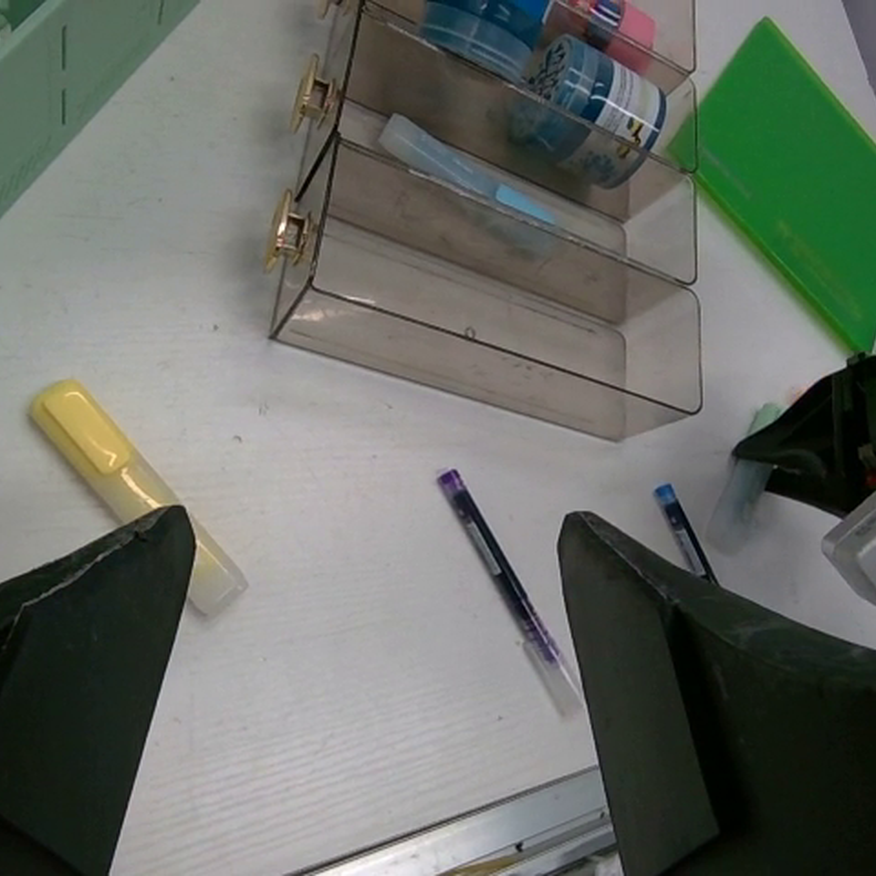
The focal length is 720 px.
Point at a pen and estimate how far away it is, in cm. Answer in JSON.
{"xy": [541, 646], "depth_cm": 37.1}
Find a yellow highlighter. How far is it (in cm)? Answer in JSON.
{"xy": [66, 409], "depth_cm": 29.3}
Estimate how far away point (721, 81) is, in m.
0.570
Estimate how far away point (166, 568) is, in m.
0.139
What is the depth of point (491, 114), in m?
0.405
